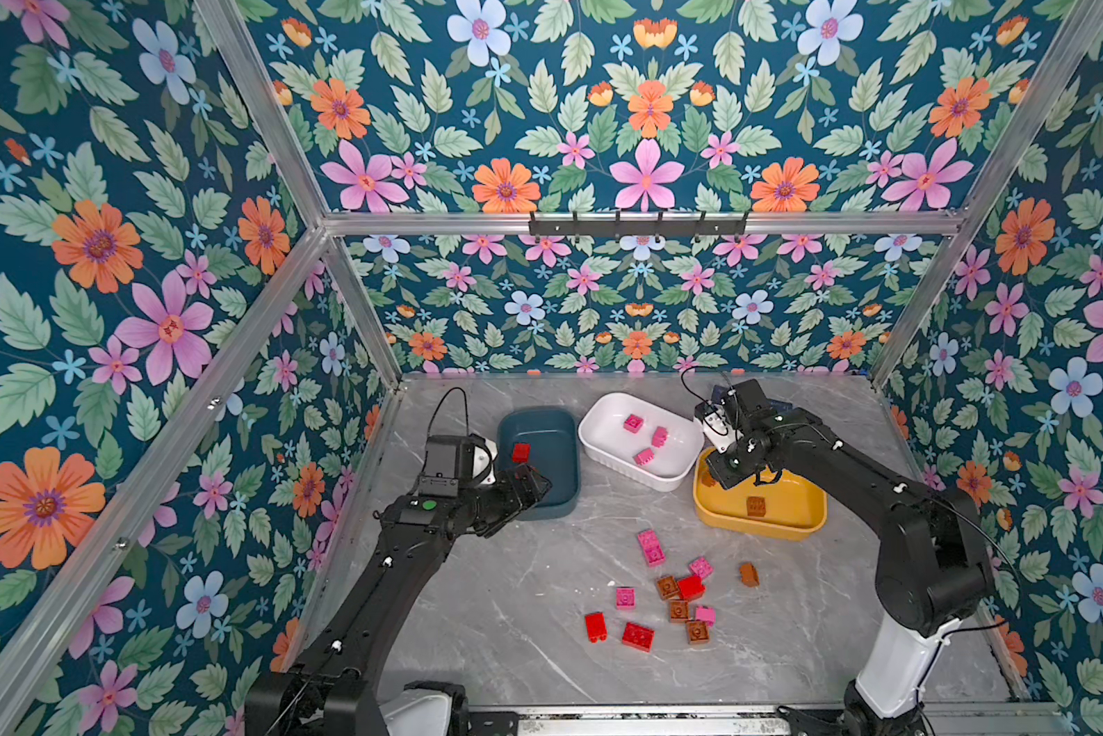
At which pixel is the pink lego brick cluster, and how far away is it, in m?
(625, 597), 0.867 m
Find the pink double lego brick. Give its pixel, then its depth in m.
(653, 551), 0.925 m
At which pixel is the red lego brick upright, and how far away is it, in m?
(595, 623), 0.854 m
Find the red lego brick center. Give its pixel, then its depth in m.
(691, 589), 0.879 m
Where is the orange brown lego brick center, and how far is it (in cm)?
(668, 587), 88.7 cm
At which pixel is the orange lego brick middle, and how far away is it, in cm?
(677, 611), 85.7 cm
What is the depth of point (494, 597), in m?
0.89
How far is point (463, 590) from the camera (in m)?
0.90
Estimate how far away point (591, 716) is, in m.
0.78
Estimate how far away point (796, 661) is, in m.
0.82
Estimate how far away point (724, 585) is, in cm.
90.6
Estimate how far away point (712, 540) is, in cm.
96.5
